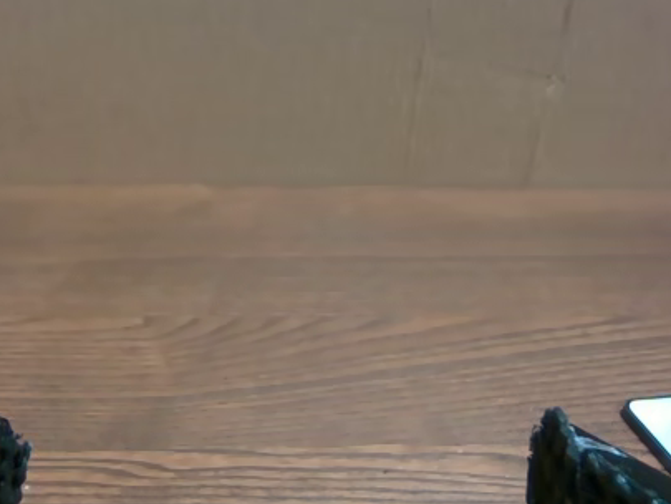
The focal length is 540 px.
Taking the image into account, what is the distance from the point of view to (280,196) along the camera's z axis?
1.949 ft

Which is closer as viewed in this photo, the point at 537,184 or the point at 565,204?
the point at 565,204

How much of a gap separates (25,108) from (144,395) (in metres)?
0.393

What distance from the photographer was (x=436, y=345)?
1.274 ft

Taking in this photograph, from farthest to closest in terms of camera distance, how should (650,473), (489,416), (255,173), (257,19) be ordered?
1. (255,173)
2. (257,19)
3. (489,416)
4. (650,473)

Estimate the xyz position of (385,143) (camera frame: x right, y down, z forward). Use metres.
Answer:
(0.054, -0.122, 0.615)

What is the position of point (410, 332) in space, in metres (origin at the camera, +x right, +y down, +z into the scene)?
(0.053, 0.059, 0.400)

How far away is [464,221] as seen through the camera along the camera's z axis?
0.566 meters

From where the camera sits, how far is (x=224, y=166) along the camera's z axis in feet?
1.983

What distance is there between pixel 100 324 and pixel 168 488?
6.11 inches

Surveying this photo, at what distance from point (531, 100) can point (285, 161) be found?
27.7 centimetres

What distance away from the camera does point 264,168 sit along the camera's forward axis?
2.006 feet

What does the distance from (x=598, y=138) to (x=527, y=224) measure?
0.165 metres

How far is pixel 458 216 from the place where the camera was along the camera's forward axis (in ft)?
1.879

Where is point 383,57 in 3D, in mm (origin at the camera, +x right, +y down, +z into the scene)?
(49, -203, 571)

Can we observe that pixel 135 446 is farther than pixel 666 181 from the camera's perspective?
No

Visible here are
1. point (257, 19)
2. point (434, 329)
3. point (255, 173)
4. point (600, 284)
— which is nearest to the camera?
point (434, 329)

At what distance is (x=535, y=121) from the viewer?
624 millimetres

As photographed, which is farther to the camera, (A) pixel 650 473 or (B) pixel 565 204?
(B) pixel 565 204

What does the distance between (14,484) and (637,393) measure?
371 millimetres

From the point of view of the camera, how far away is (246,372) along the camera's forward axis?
351 millimetres

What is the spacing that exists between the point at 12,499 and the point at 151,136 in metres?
0.539

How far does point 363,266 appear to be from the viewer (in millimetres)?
477
